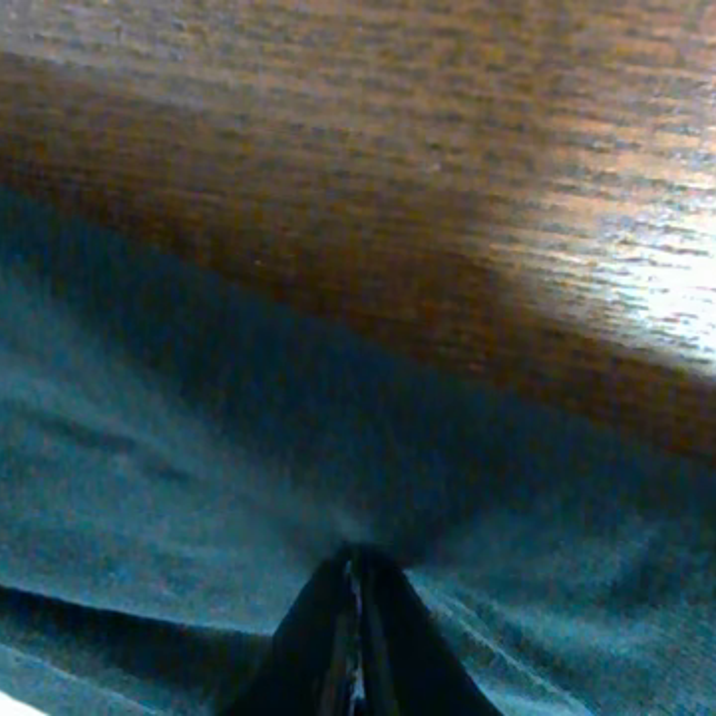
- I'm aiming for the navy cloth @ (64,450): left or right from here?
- left
